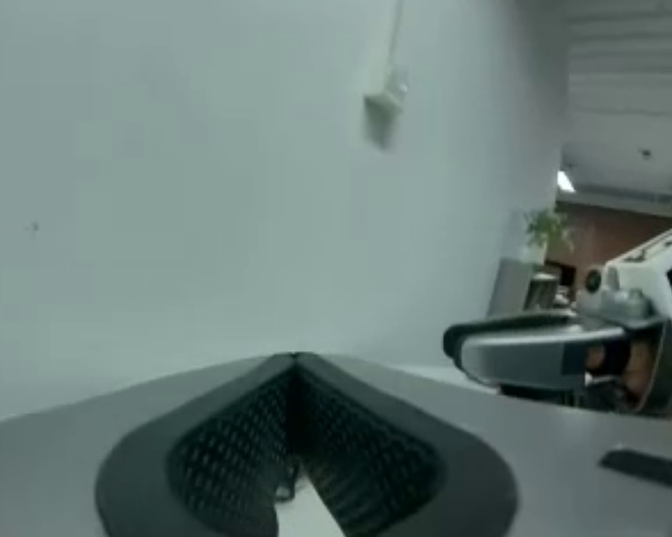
From the camera's point of view, is the spot at (556, 353) more than 30 centimetres away? Return a boolean.
False

Let me know the depth of the spot at (353, 282). Use cm.
74.1 centimetres

Which one is farther, camera-wise: the spot at (547, 190) or the spot at (152, 254)?
The spot at (547, 190)

